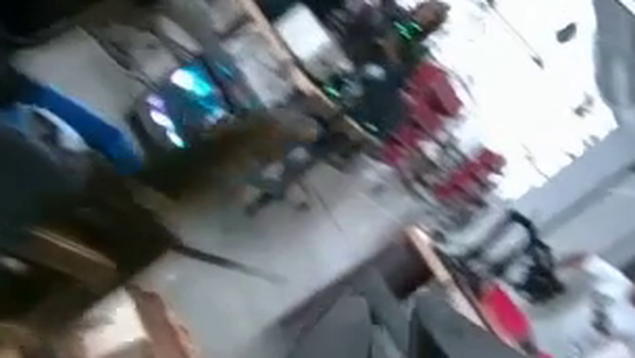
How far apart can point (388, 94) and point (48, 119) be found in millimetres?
2188

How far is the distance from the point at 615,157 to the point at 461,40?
126.0cm

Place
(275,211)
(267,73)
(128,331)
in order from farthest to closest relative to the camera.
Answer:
(275,211) > (267,73) > (128,331)

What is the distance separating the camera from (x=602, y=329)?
11.612 feet

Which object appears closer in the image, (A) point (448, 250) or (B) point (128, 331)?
(B) point (128, 331)

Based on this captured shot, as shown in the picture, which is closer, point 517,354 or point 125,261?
point 517,354

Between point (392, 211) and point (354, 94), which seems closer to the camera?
point (354, 94)

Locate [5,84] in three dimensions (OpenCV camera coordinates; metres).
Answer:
(-0.065, -0.020, 0.142)

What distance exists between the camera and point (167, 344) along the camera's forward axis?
79.23 inches

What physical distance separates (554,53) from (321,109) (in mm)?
1927

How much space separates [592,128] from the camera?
14.854ft

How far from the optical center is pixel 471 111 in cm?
465.7

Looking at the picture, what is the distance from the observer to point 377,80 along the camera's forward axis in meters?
3.98

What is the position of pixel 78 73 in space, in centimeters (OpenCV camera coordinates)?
(-113.1, -49.3, 322.6)

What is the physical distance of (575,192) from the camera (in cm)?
422.2

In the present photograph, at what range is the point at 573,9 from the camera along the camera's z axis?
15.130 feet

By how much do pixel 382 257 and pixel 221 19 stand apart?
172.2 cm

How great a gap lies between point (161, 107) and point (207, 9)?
845mm

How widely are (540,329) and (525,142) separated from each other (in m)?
1.49

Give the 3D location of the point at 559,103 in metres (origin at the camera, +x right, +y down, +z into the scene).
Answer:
(1.631, -0.508, 4.609)

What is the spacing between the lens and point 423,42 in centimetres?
409.4

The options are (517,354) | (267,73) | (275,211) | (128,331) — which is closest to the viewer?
(517,354)

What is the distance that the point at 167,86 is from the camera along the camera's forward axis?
3483 millimetres
